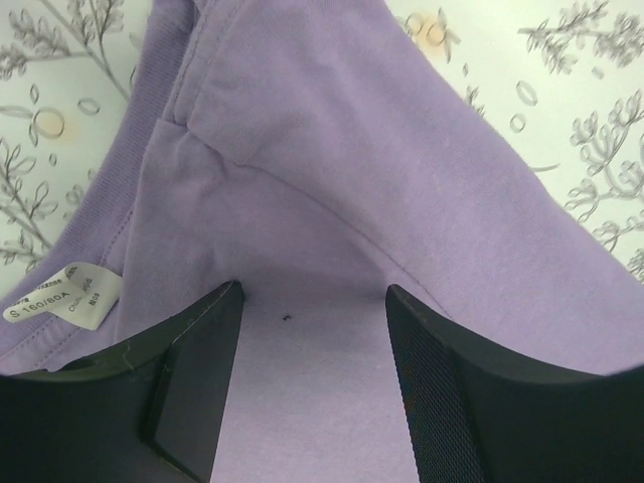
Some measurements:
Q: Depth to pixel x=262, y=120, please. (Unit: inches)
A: 5.1 inches
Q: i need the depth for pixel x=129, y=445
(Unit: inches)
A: 2.5 inches
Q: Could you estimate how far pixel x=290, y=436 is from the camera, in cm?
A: 16.8 centimetres
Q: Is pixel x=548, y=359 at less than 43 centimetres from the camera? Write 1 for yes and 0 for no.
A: 1
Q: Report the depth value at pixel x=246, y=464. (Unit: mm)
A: 169 millimetres
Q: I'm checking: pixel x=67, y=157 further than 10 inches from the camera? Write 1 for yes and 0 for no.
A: 0
